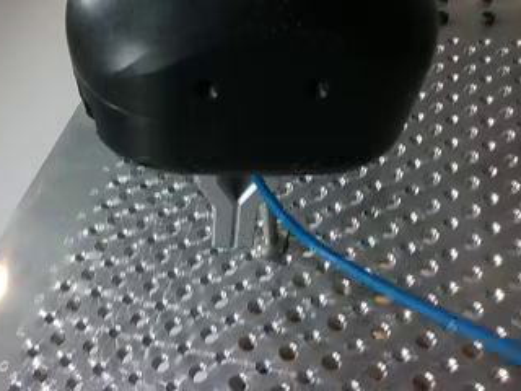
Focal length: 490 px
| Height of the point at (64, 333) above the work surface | 0.000 m |
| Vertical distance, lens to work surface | 0.237 m |
